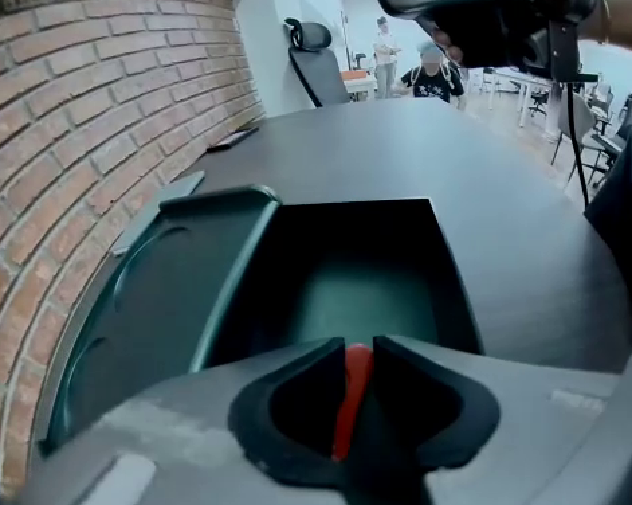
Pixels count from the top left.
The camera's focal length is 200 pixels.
The point at (525, 116) and the point at (412, 195) differ in depth, and the closer of them is the point at (412, 195).
When the point at (432, 194) and the point at (265, 66) are compared by distance to the camera, the closer is the point at (432, 194).
Of the point at (328, 100) and the point at (391, 69), the more distant from the viewpoint is the point at (391, 69).
The depth of the point at (254, 245) is 0.13m.
The estimated distance from the point at (328, 100) to the point at (412, 195) is 0.83m.
The Euclidean distance from the point at (525, 116) to the point at (254, 245) measures 4.00m.
The point at (391, 69) and the point at (265, 66) sit about 2.80m from each other.
